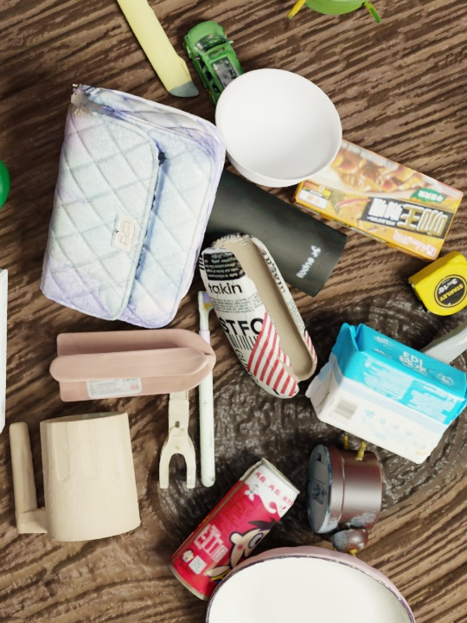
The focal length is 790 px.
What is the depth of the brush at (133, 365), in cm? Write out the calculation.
Edge pixels: (50, 366), (216, 360)
Physical size parallel to the image plane ≈ 15.2 cm
Apparent size = √((216 − 50)² + (366 − 360)²) = 166 px
Depth = focal length × physical size / apparent size = 790 × 15.2 / 166 = 72.3 cm
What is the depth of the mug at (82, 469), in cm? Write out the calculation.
Edge pixels: (12, 477), (134, 477)
Physical size parallel to the image plane ≈ 11.3 cm
Apparent size = 134 − 12 = 122 px
Depth = focal length × physical size / apparent size = 790 × 11.3 / 122 = 73.2 cm
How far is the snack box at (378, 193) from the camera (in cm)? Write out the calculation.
Edge pixels: (300, 182), (443, 245)
Physical size parallel to the image plane ≈ 15.3 cm
Apparent size = √((443 − 300)² + (245 − 182)²) = 156 px
Depth = focal length × physical size / apparent size = 790 × 15.3 / 156 = 77.5 cm
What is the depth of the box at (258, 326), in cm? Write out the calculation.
Edge pixels: (221, 236), (293, 396)
Physical size parallel to the image plane ≈ 16.4 cm
Apparent size = √((293 − 221)² + (396 − 236)²) = 175 px
Depth = focal length × physical size / apparent size = 790 × 16.4 / 175 = 74.0 cm
